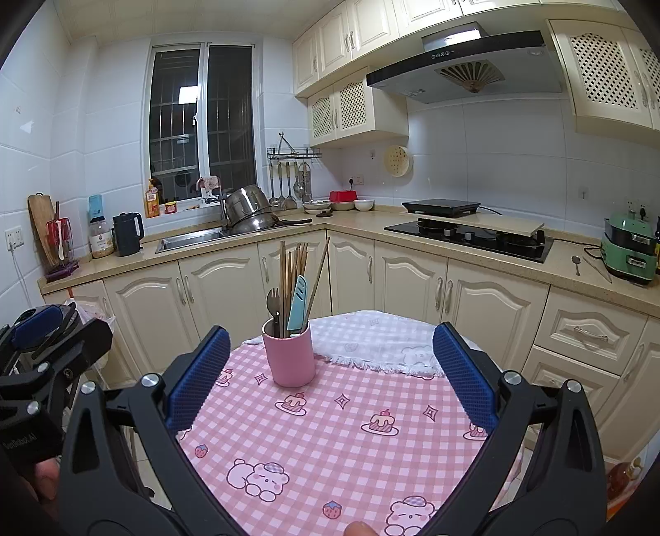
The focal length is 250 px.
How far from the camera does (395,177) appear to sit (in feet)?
5.612

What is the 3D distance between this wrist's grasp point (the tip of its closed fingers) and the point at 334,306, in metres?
1.562

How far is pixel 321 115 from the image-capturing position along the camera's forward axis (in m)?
1.740

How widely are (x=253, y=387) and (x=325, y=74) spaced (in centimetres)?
175.9

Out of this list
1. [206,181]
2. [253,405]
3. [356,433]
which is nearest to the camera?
[356,433]

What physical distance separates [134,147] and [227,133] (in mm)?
714

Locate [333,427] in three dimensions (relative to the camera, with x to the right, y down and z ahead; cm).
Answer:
(0.2, 25.7, 31.2)

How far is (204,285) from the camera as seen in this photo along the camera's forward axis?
3.825 feet

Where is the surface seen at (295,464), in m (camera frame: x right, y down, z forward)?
(-0.049, 0.279, 0.249)

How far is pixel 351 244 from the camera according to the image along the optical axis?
1358mm

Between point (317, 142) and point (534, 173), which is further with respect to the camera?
point (317, 142)

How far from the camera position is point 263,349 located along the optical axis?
1.675 feet

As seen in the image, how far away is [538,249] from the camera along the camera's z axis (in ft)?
2.492

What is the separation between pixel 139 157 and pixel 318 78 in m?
1.334

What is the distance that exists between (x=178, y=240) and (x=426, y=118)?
5.667 ft

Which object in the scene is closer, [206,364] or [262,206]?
[206,364]

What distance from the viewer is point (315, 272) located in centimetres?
154.8

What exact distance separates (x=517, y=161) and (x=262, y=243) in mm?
1422

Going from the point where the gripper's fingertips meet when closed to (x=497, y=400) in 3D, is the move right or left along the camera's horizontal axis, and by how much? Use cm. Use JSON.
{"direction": "right", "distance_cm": 5.2}

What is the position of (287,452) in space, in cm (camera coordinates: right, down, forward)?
(-6.1, 27.4, 26.8)

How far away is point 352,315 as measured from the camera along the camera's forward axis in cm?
62.7

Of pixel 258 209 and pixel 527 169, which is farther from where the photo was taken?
pixel 258 209

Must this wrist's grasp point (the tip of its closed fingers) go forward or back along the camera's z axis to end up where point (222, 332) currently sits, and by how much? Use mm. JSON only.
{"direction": "back", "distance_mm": 25}

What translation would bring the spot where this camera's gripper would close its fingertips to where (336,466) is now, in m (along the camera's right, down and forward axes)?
(0.004, 0.240, 0.116)

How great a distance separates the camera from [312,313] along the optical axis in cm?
161.2

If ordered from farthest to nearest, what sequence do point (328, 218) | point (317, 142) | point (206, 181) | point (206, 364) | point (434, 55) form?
point (317, 142)
point (328, 218)
point (206, 181)
point (434, 55)
point (206, 364)

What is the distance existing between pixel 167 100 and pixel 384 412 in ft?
6.883
